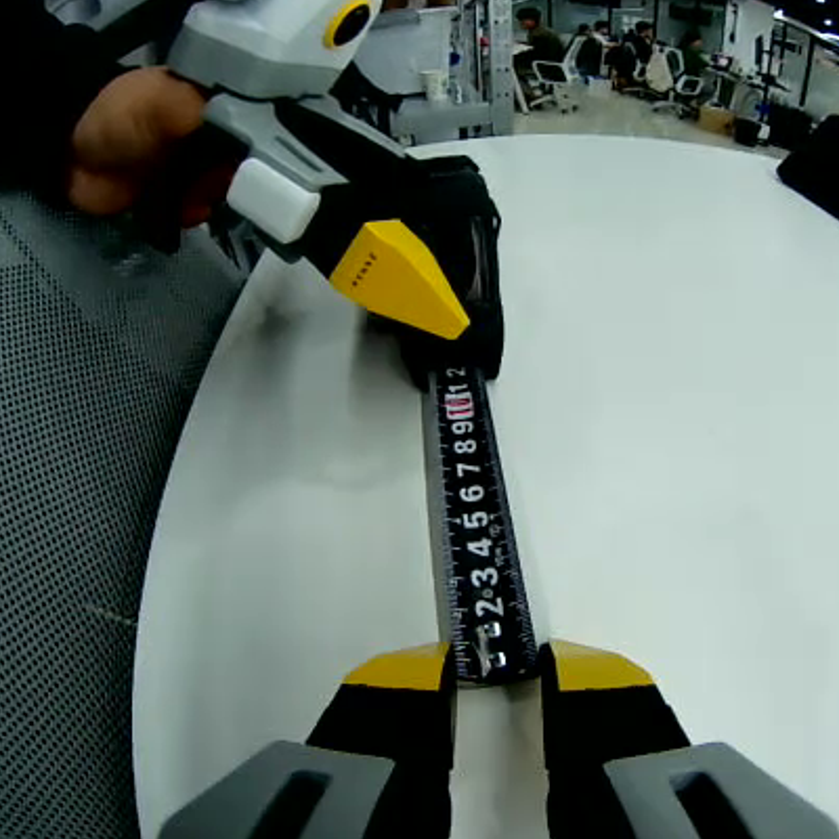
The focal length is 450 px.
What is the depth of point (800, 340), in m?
0.206
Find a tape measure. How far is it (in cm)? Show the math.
Position in the image: (479, 575)
Endpoints: (433, 533), (510, 519)
Size in the image = sqrt((510 - 433)**2 + (533 - 519)**2) = 78 px
True size ~ 2.4 cm
Depth = focal length * true size / size in the image = 450 * 2.4 / 78 = 13.8 cm
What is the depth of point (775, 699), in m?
0.103
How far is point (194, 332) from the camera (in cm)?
23.5
